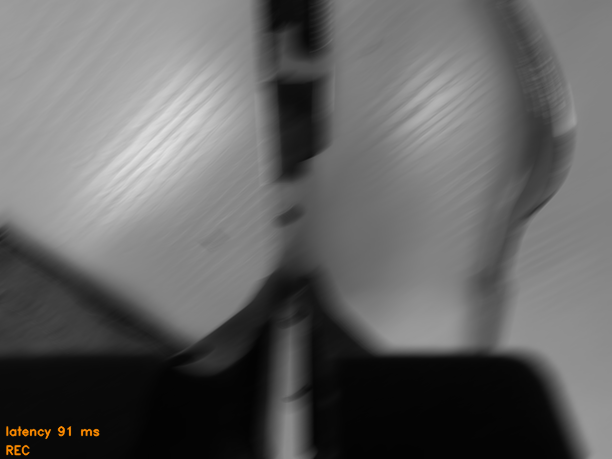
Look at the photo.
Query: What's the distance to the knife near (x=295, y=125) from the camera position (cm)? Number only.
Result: 11.4
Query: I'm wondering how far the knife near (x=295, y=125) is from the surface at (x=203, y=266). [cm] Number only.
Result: 6.7
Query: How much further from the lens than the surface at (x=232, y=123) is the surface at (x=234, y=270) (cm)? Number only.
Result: 2.8
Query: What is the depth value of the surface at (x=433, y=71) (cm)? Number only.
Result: 11.0
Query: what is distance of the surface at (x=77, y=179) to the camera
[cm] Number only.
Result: 12.9
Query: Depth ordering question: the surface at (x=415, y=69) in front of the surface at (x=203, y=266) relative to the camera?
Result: yes
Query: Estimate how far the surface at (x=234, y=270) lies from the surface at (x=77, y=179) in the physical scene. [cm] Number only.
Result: 6.3
